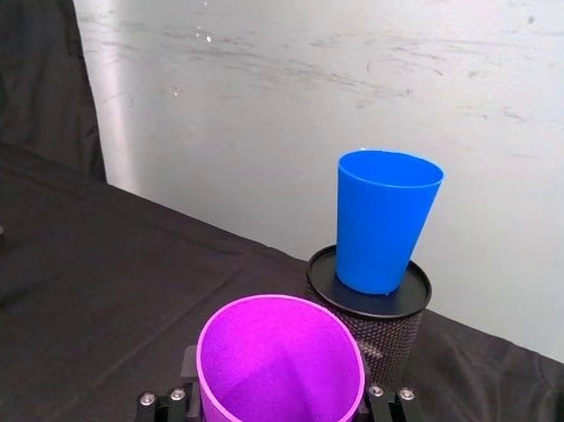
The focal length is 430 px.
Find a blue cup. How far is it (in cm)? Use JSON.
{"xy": [387, 189], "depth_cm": 23.9}
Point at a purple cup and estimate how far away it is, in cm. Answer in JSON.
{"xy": [279, 364], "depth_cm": 16.3}
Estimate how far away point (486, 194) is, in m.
0.623
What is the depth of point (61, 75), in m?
0.851
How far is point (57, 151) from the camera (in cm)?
89.7
